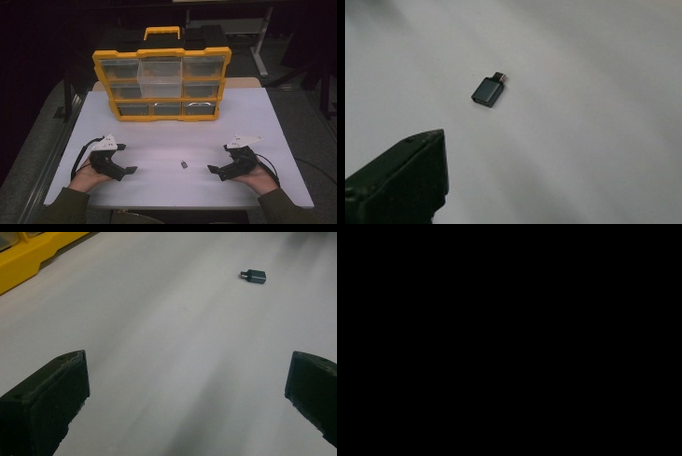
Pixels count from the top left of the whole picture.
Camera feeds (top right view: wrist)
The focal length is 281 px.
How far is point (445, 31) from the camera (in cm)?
23.5
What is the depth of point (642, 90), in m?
0.18
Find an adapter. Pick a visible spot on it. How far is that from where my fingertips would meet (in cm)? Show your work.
Where the fingertips would meet: pixel (576, 133), depth: about 11.2 cm
Adapter: pixel (489, 90), depth: about 18.5 cm
Forward = object depth - fingertip depth = 18.5 - 11.2 = 7.3 cm
Right of the fingertips: about -5.1 cm
Down from the fingertips: about -2.4 cm
Straight-line distance = sqrt(forward^2 + right^2 + down^2) = sqrt(7.3^2 + (-5.1)^2 + (-2.4)^2) = 9.2 cm
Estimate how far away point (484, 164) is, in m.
0.17
